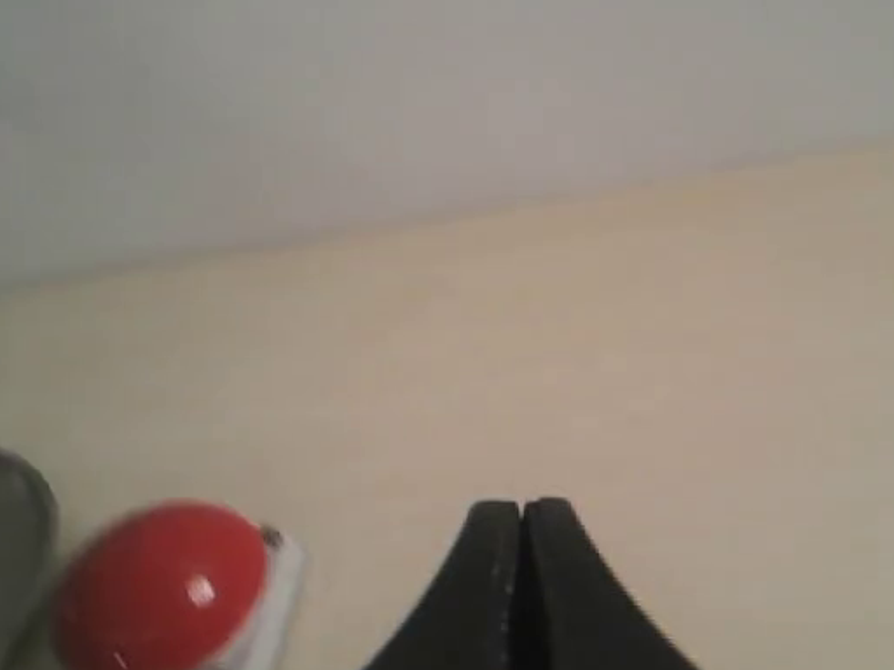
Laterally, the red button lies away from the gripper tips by 5.6 inches to the left.
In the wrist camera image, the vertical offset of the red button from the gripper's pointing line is 5.9 inches down.
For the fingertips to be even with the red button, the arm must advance 7.5 inches.
